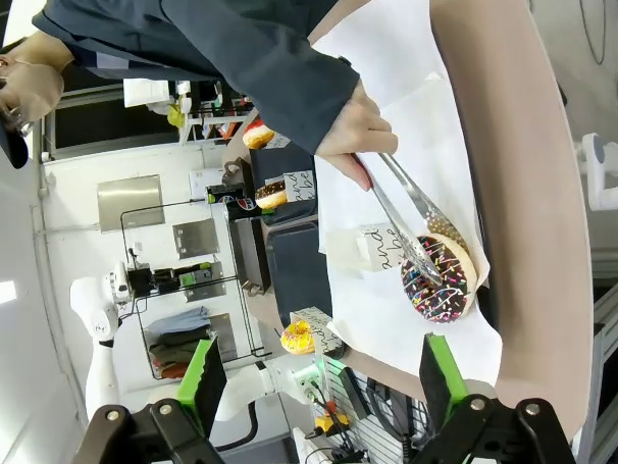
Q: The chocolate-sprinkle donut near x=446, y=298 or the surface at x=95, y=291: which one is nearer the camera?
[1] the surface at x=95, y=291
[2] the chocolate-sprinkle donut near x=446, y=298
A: 2
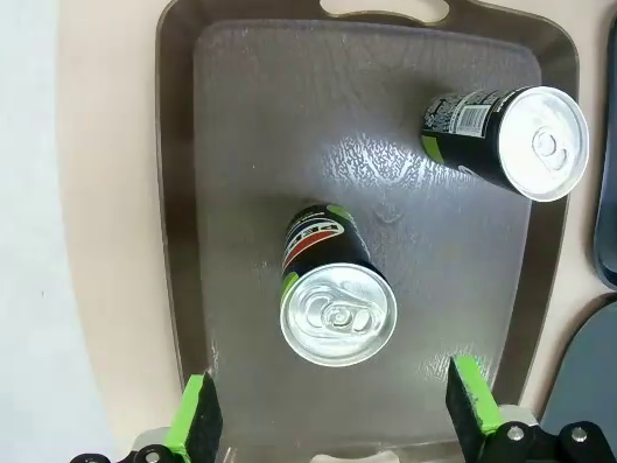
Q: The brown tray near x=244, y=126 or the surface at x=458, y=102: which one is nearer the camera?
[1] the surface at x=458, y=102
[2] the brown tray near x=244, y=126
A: 1
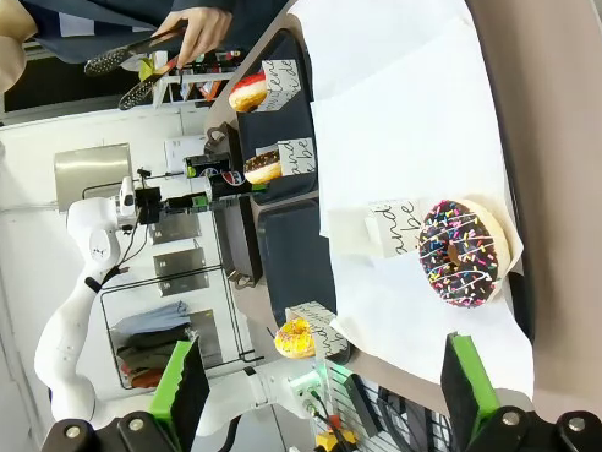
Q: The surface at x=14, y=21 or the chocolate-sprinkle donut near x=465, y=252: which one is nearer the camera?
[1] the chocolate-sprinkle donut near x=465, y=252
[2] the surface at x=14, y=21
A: 1
